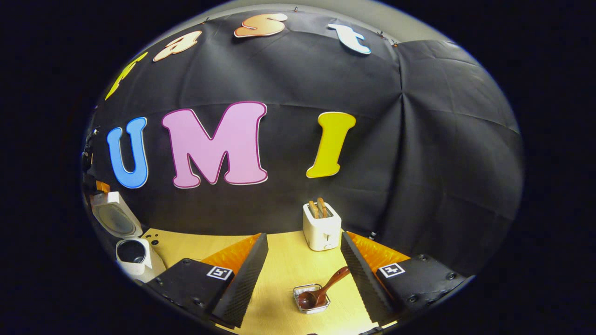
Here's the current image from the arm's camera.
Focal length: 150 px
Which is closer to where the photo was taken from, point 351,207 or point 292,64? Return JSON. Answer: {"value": "point 292,64"}
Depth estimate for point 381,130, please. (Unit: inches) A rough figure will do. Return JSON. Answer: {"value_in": 23}
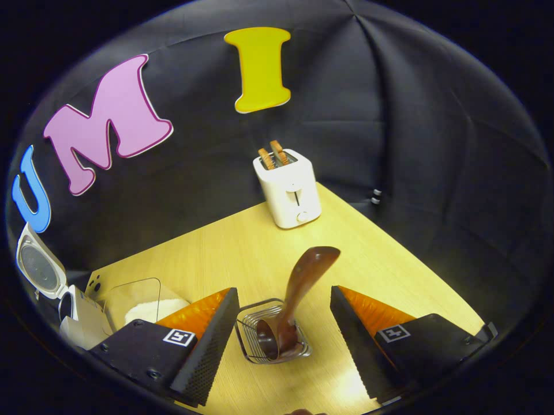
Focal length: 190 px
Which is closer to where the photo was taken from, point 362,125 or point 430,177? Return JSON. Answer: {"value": "point 430,177"}
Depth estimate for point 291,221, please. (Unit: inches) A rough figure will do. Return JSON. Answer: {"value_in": 18}
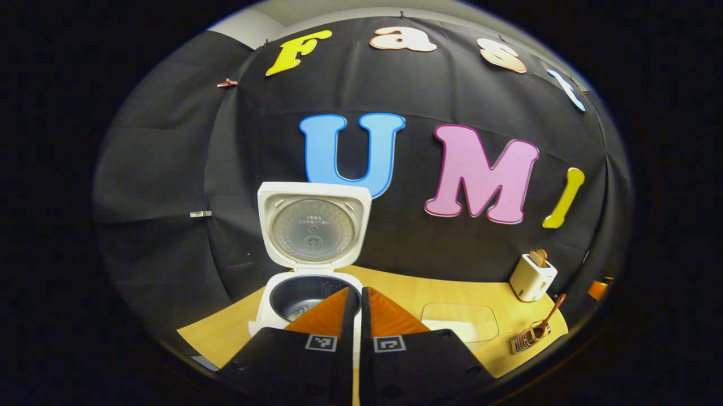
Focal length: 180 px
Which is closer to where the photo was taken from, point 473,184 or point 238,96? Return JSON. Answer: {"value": "point 473,184"}
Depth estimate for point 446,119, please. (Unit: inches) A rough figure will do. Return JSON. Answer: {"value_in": 16}
